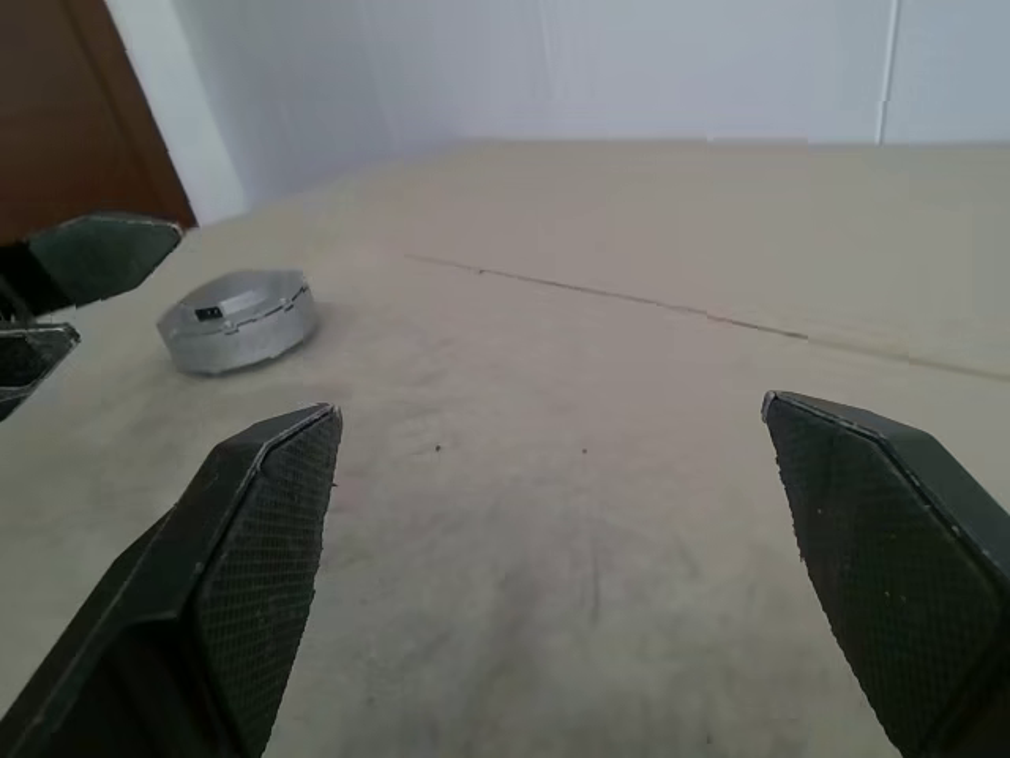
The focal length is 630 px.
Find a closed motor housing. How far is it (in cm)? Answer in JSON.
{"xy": [239, 319], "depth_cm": 34.8}
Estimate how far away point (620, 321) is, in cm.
32.5
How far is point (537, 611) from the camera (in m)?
0.183
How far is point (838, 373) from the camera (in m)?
0.251
